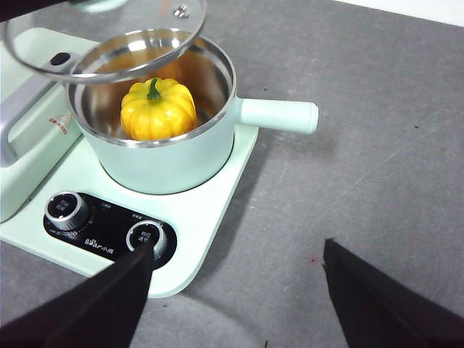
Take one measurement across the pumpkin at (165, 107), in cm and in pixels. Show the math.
Actual size ~ 7.7 cm
Edge pixels: (120, 113), (194, 104)
Size in pixels = sqrt((194 - 120)**2 + (113 - 104)**2) = 75 px
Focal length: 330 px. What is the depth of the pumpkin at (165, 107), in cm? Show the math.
Distance = focal length * actual size / size in pixels = 330 * 7.7 / 75 = 33.9 cm
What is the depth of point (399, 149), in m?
0.447
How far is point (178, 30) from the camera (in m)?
0.341
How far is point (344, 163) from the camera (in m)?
0.433
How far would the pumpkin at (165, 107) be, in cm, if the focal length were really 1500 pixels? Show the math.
Distance = focal length * actual size / size in pixels = 1500 * 7.7 / 75 = 154.0 cm
